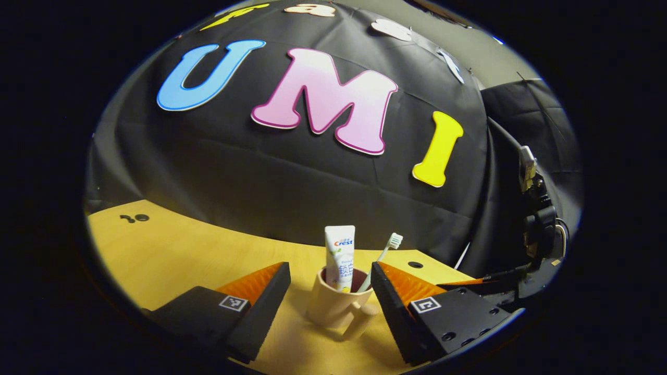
- closest to lens, the cup near x=338, y=306 or the point at x=431, y=164: The cup near x=338, y=306
- closest to lens, the point at x=206, y=170 or the point at x=457, y=188: The point at x=206, y=170
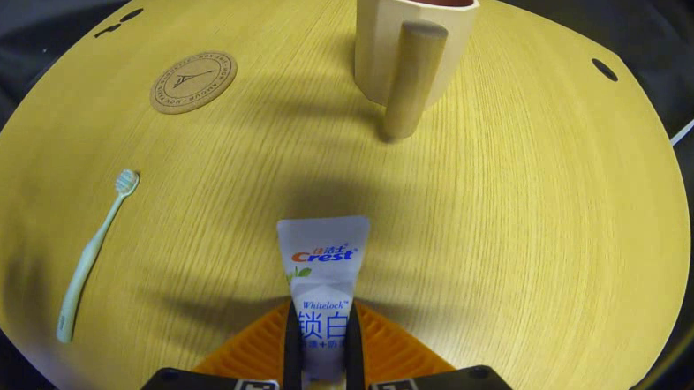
- closest to lens, the cup near x=412, y=33 or the point at x=153, y=33: The cup near x=412, y=33
- closest to lens, the round coaster near x=192, y=81 or the toothbrush near x=85, y=266: The toothbrush
